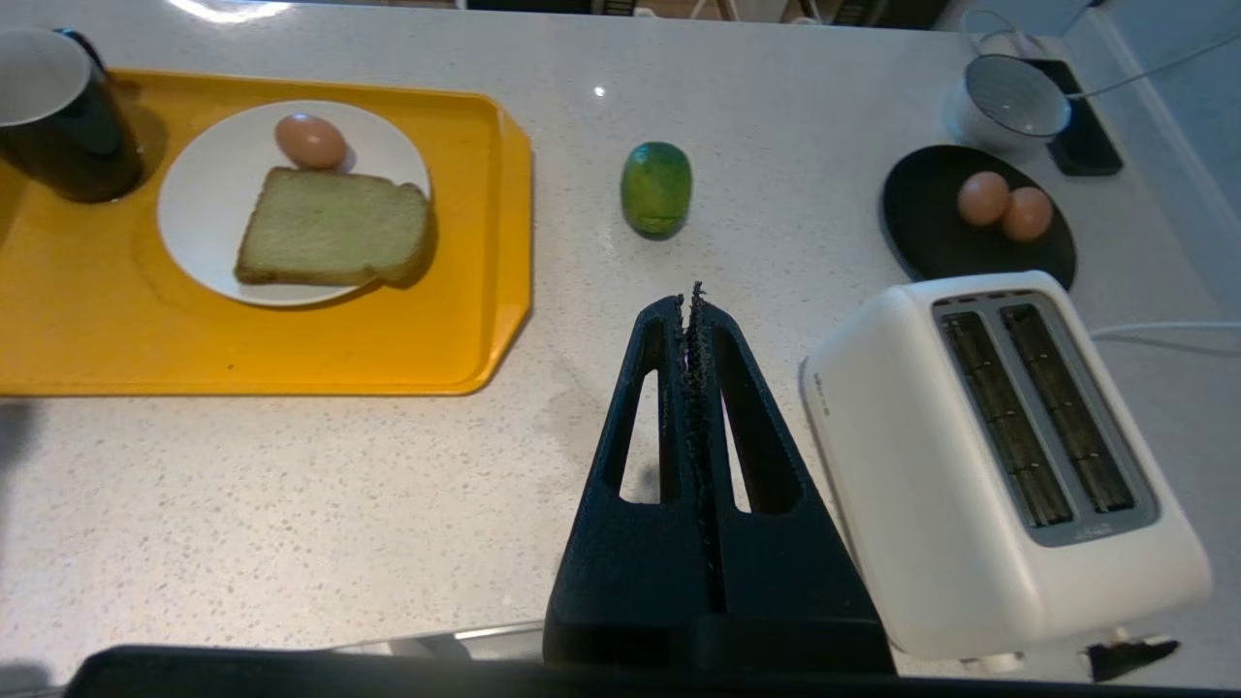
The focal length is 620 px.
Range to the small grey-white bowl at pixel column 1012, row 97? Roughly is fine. 66 centimetres
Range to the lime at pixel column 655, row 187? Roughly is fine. 51 centimetres
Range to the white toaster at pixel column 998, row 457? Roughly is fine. 34 centimetres
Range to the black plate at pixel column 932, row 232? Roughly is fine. 61 centimetres
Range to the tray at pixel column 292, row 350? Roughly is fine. 46 centimetres
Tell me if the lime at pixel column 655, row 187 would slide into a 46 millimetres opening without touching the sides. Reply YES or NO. NO
